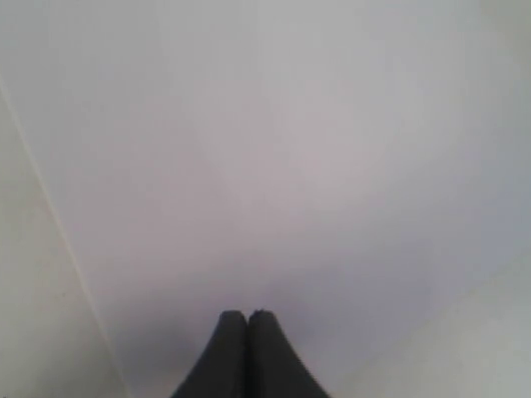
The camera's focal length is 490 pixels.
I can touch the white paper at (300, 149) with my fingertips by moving 0.7 inches right, 1.5 inches up and 1.8 inches forward.
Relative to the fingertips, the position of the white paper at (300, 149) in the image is higher.
